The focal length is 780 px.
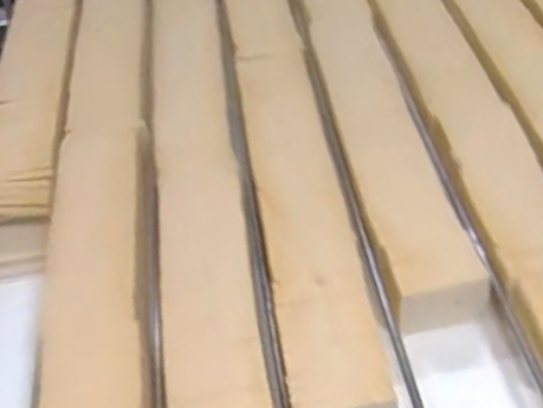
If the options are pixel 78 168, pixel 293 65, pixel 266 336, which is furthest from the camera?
pixel 293 65

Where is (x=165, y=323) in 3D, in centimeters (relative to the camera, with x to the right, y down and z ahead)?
(-8.3, 9.4, 62.1)

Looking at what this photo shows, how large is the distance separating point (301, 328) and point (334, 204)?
5.52 inches

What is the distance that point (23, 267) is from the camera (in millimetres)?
750

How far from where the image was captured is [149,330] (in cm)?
62.0

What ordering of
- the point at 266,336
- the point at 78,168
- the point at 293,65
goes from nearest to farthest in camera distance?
the point at 266,336
the point at 78,168
the point at 293,65

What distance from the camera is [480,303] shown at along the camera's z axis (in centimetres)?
63.3

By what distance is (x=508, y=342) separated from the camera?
24.93 inches

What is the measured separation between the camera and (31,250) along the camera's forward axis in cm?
75.4

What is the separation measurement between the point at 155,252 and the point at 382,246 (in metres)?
0.197

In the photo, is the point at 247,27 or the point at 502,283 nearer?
the point at 502,283

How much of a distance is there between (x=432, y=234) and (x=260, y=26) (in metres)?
0.365

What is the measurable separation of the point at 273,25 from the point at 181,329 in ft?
1.401

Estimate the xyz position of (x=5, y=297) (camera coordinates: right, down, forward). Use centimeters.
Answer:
(-24.3, 8.6, 73.5)

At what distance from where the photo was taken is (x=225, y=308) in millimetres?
622

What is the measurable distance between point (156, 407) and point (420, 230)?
26.7 centimetres

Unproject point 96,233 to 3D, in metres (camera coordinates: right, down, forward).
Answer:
(-0.162, 0.027, 0.737)

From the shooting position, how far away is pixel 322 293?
63.4 centimetres

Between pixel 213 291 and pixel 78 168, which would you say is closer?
pixel 213 291

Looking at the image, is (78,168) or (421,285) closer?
(421,285)

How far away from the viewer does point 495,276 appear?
2.052ft

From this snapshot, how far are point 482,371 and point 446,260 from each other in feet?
0.311

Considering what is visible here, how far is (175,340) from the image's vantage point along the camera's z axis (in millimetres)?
611
